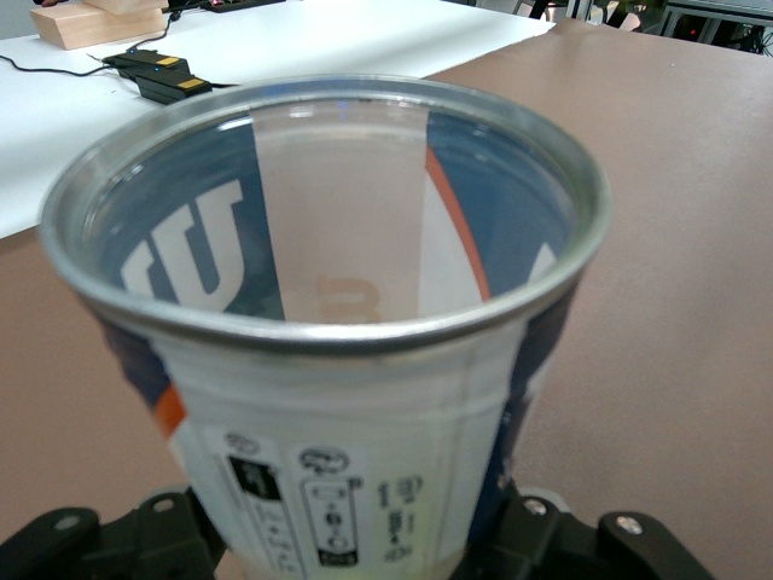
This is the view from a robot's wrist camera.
Prompt: In the image seen by the wrist camera, must the arm shift upward or downward to aim at the can near x=332, y=364? Tell me briefly.
Response: Direction: up.

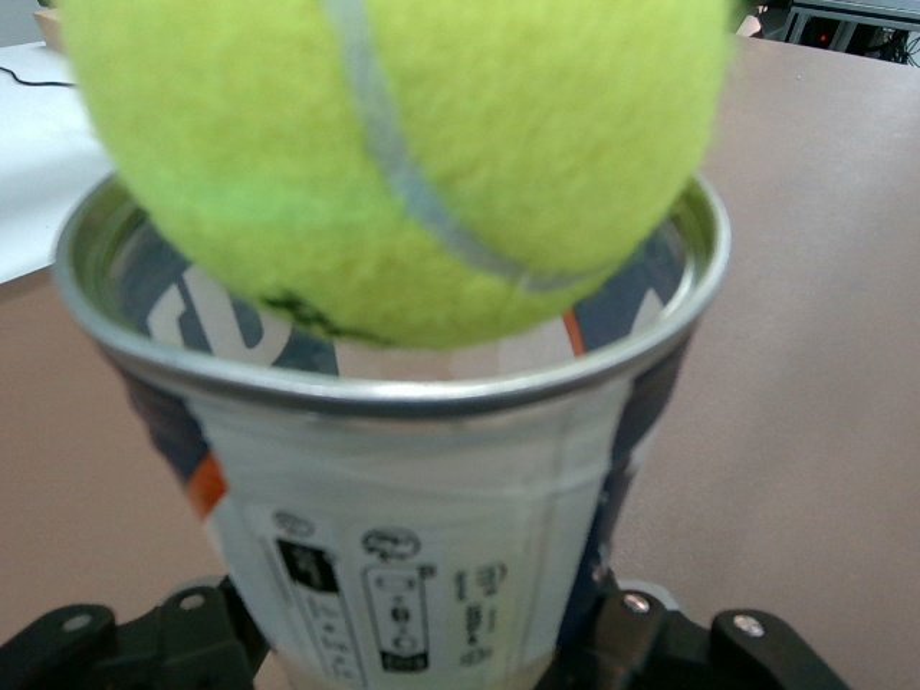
Prompt: In the image seen by the wrist camera, must the arm shift upward or downward to aim at the can near x=419, y=534? Tell me briefly.
Response: Direction: up.

